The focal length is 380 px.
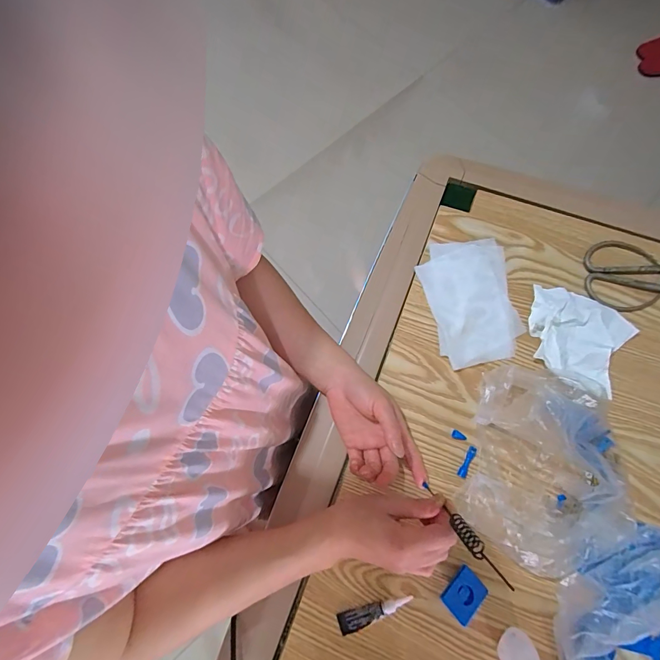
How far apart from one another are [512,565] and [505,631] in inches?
2.43

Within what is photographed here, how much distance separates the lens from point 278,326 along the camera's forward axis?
436 mm

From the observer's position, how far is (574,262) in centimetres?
49.6

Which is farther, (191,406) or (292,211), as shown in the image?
(292,211)

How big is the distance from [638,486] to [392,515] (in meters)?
0.297

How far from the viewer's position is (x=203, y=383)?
11.61 inches

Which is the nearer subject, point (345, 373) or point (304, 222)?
point (345, 373)

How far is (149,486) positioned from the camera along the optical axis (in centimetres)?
26.2

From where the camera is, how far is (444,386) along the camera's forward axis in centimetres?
45.8

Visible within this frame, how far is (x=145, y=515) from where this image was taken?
10.22 inches

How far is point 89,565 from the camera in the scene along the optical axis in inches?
9.09

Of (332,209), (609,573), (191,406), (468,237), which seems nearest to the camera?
(191,406)

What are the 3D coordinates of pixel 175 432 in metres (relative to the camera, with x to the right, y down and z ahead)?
(-0.115, 0.076, 0.281)

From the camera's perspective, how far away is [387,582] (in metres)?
0.403

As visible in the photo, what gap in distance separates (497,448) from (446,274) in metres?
0.221

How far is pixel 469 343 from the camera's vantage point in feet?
1.528

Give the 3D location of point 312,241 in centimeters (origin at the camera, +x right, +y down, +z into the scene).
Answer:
(-8.3, -41.4, 174.9)

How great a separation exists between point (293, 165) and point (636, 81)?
158.2 cm

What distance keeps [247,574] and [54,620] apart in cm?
15.4

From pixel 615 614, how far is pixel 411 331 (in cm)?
32.9

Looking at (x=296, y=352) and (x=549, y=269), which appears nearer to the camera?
(x=296, y=352)

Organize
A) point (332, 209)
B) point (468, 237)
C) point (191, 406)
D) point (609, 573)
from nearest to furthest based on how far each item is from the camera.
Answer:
point (191, 406), point (609, 573), point (468, 237), point (332, 209)

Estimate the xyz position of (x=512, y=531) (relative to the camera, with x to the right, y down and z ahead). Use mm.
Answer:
(190, 209, 388)
